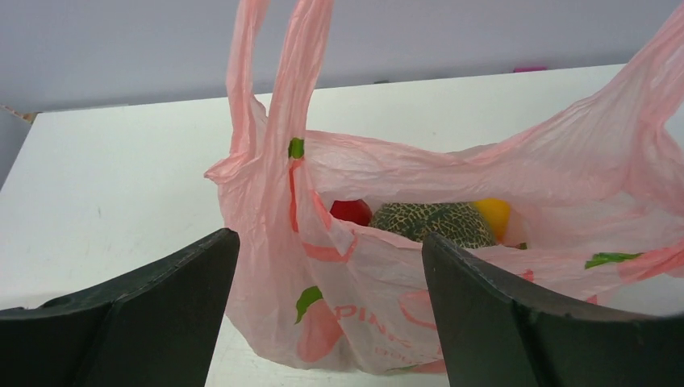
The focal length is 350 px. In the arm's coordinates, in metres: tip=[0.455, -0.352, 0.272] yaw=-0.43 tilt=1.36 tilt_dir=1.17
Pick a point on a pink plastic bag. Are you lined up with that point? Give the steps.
Pink plastic bag: at (357, 269)
Spot straight below the gripper: (346, 279)
Gap right in the image ≈ 0.008 m
Gap up in the image ≈ 0.002 m
Image right, in the arm's axes = (cos(yaw), sin(yaw)) = (cos(-0.43), sin(-0.43)) = (0.909, -0.417)
Image up, in the arm's axes = (-sin(yaw), cos(yaw)) = (0.417, 0.909)
Move = gap right × image right + gap up × image up = 0.008 × (0.909, -0.417) + 0.002 × (0.417, 0.909) = (0.008, -0.002) m
Goal = tip + move = (0.455, -0.352) + (0.008, -0.002) = (0.463, -0.354) m
Length of the move = √(0.008² + (-0.002)²) = 0.008 m
Lined up (within 0.02 m)? 0.008 < 0.02, so yes
